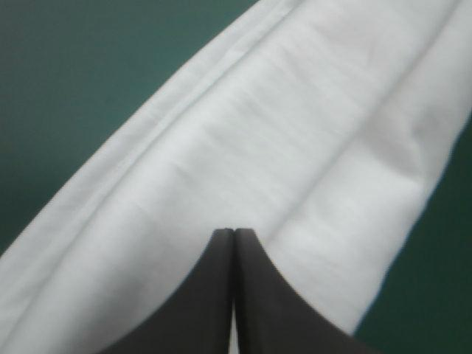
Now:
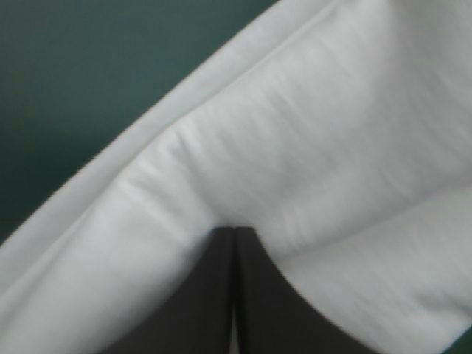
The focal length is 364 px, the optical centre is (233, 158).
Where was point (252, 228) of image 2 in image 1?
moved
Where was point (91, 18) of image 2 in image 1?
[87, 68]
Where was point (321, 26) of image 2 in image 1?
[259, 68]
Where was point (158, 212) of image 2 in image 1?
[142, 210]
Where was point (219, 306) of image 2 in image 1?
on the gripper
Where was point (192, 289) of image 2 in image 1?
on the gripper
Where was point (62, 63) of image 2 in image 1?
[66, 101]
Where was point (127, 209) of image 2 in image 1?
[117, 208]
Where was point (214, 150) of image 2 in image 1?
[183, 161]
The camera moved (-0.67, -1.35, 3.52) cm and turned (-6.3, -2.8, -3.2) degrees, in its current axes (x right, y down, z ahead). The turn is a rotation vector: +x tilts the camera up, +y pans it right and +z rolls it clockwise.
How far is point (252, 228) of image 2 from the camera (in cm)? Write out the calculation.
In image 1: it moved, so can't triangulate
Depth by eye: about 11.4 cm
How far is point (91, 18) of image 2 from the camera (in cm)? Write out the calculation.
In image 1: (87, 68)
Lens distortion: small
With the camera's turn undone = (87, 68) rotated by (6.3, 2.8, 3.2) degrees = (109, 18)
Disparity in x = 109 - 91 = 18 px
Pixels from centre = 109 - 233 = -124 px
Depth = (focal length * move right - pixels from centre * move ahead) / disparity = (364 * (-0.67) - (-124) * 3.52) / 18 = (-243.88 - (-436.48)) / 18 = 192.6 / 18 = 10.7 cm
